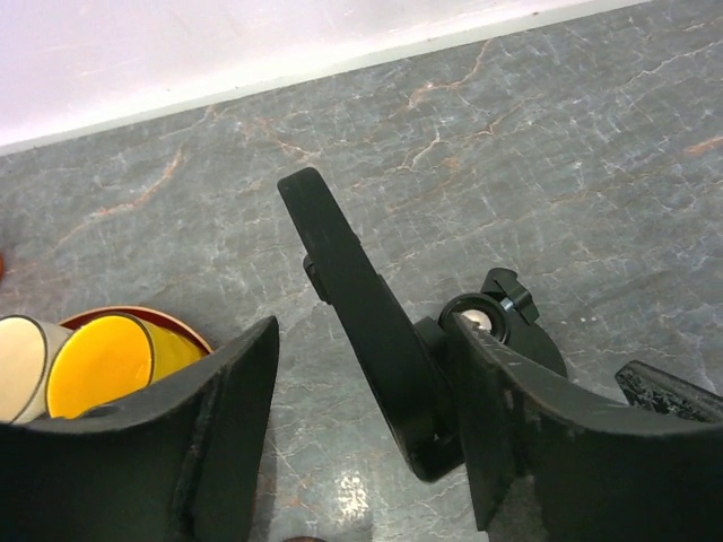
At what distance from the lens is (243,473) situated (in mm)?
110

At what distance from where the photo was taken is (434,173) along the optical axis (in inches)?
15.55

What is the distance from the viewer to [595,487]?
57 millimetres

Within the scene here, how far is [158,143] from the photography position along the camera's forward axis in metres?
0.49

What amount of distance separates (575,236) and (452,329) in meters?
0.24

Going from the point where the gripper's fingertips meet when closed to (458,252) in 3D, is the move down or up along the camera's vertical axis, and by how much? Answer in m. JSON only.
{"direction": "up", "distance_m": 0.035}

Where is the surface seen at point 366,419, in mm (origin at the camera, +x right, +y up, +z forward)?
(-1, -111, 334)

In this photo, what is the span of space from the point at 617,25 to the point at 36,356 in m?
0.56

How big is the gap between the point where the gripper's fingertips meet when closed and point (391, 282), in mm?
220

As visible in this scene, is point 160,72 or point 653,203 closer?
point 653,203

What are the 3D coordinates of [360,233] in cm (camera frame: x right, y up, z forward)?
(-0.6, 3.5, 39.1)

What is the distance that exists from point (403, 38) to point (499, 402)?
0.46 meters

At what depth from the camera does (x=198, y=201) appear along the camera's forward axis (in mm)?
450

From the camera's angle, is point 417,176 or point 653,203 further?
point 417,176

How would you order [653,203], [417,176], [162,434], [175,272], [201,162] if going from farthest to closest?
[201,162], [175,272], [417,176], [653,203], [162,434]

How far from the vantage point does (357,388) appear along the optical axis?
1.127 feet

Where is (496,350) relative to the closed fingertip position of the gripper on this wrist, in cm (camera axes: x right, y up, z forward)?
(3.4, -0.1, -3.9)

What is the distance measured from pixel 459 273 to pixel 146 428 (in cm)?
31.2

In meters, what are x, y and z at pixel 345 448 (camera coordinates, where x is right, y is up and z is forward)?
(-0.017, -0.131, 0.330)

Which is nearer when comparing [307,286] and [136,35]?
[307,286]

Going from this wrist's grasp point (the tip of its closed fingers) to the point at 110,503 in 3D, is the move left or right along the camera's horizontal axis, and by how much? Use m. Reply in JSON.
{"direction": "left", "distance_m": 0.032}

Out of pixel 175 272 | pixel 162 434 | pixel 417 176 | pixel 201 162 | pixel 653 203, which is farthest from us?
pixel 201 162

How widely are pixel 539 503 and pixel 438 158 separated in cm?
35.6

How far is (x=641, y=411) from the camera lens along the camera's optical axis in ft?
0.24

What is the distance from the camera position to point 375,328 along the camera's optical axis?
0.10 meters

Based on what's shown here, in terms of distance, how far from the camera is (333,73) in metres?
0.47

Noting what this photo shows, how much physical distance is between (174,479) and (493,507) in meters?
0.07
